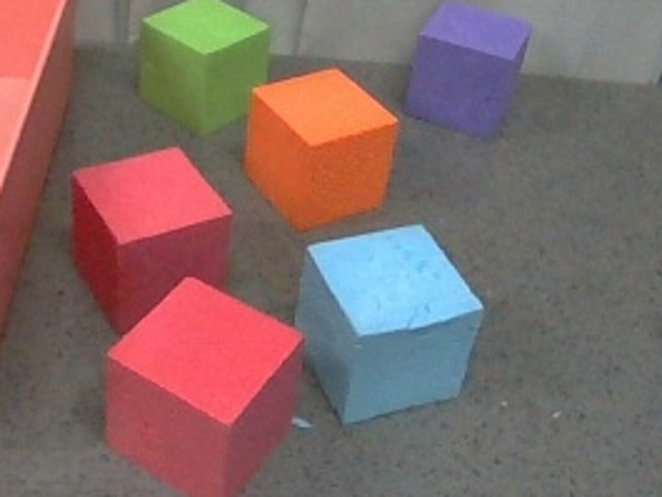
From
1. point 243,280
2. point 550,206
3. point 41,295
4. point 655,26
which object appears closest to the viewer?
point 41,295

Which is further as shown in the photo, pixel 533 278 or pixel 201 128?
pixel 201 128

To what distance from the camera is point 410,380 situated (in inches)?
18.31

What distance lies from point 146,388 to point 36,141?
0.171m

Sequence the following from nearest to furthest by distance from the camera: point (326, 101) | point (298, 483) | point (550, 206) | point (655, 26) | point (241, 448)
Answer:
1. point (241, 448)
2. point (298, 483)
3. point (326, 101)
4. point (550, 206)
5. point (655, 26)

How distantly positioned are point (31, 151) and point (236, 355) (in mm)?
160

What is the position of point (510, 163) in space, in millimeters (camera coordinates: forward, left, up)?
(653, -112, 55)

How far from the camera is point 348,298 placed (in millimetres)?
445

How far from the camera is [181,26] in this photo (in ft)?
2.034

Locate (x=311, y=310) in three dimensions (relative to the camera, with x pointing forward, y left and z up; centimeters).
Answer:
(47.4, 1.0, -2.9)

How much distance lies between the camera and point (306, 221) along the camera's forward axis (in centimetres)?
56.7

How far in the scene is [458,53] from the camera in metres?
0.647

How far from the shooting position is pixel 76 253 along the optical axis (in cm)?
51.0

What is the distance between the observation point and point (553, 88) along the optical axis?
0.739m

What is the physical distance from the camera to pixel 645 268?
1.936 ft

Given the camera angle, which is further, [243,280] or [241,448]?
[243,280]

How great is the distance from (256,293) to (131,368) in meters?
0.140

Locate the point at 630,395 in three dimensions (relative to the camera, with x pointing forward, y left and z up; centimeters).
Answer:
(50.9, -14.1, -6.9)

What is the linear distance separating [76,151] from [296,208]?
0.484 feet

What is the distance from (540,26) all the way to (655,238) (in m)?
0.198

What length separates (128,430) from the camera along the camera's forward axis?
1.369ft

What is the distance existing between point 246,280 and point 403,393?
111 mm

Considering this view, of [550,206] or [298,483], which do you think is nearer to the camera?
[298,483]
